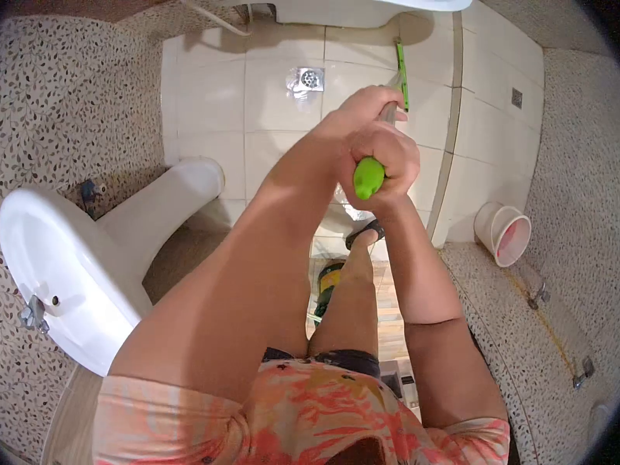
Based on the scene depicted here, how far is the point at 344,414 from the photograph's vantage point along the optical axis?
0.518 feet

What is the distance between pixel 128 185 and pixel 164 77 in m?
0.498

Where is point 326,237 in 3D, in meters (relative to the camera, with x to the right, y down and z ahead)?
(0.075, 0.024, 1.099)

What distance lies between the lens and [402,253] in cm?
26.6

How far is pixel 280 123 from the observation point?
2.846ft

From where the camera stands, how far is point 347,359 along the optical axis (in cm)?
46.5

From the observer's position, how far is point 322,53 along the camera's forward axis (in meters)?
0.716

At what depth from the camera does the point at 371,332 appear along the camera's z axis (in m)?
0.548

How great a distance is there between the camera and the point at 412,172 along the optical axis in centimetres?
19.1

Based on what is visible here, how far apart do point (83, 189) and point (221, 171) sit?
1.881 ft

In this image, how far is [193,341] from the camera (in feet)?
0.375

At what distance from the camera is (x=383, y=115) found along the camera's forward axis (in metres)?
0.311

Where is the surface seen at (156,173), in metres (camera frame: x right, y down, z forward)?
(-0.653, -0.255, 0.842)

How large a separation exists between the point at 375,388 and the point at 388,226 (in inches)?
7.35

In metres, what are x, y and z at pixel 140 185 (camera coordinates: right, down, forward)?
(-0.664, -0.190, 0.747)
